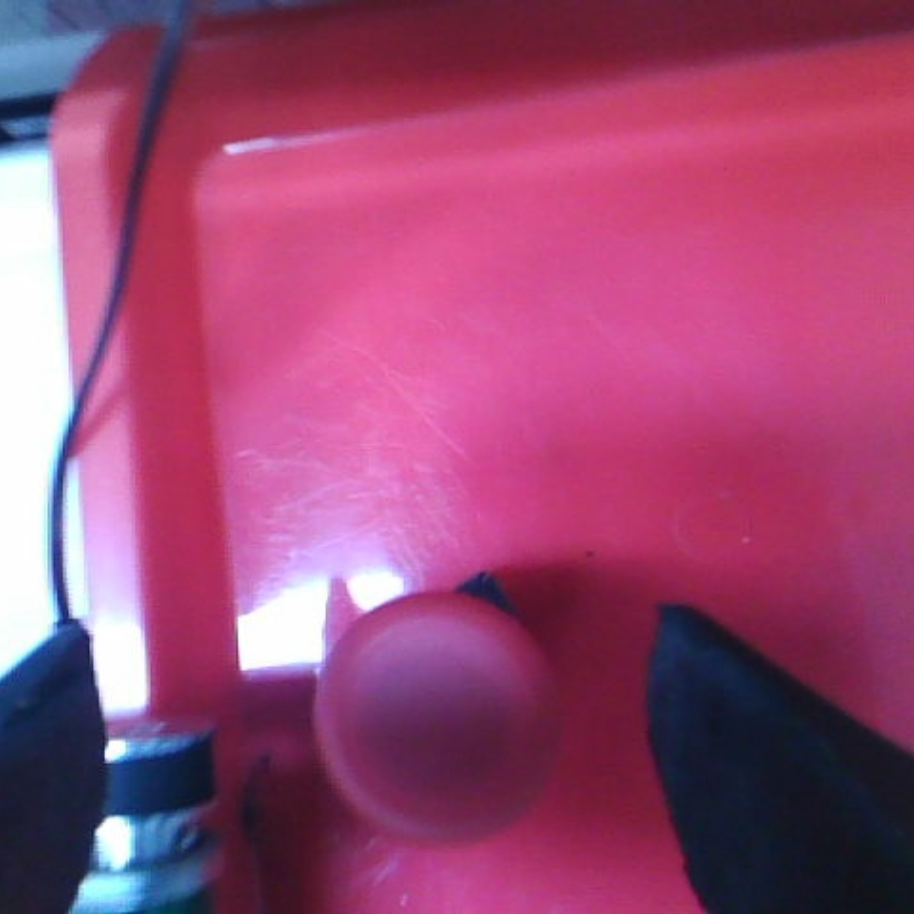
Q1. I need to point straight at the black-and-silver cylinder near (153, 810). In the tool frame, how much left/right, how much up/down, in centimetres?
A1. 3.7 cm left, 3.8 cm down

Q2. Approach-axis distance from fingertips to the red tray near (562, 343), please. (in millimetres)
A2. ~117 mm

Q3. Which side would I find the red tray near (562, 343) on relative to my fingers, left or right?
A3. right

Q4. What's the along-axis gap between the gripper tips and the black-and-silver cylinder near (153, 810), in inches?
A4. ~0.9 in

